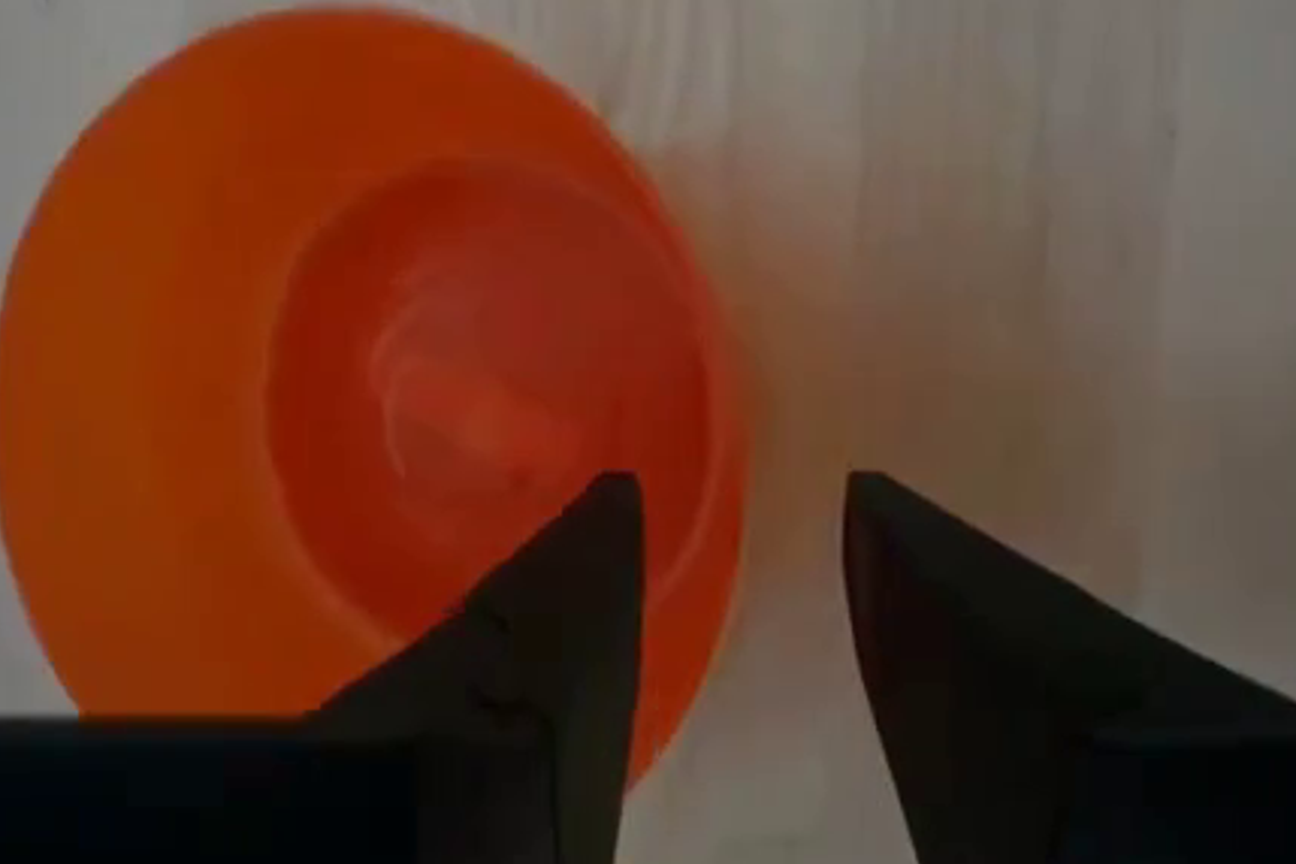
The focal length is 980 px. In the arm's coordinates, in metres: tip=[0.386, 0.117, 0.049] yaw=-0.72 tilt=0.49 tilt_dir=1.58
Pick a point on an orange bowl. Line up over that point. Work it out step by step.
Orange bowl: pixel (361, 318)
Where the gripper would land: (836, 467)
Gap right in the image ~ -0.078 m
Gap up in the image ~ 0.024 m
Image right, in the arm's axes = (cos(yaw), sin(yaw)) = (cos(-0.72), sin(-0.72)) = (0.752, -0.659)
Image up, in the arm's axes = (-sin(yaw), cos(yaw)) = (0.659, 0.752)
Move = gap right * image right + gap up * image up = -0.078 * (0.752, -0.659) + 0.024 * (0.659, 0.752) = (-0.043, 0.069) m
Target = tip + move = (0.386, 0.117) + (-0.043, 0.069) = (0.343, 0.186) m
Distance to move = sqrt((-0.043)**2 + 0.069**2) = 0.081 m
Lined up before the move (within 0.02 m)? 0.081 >= 0.02, so no
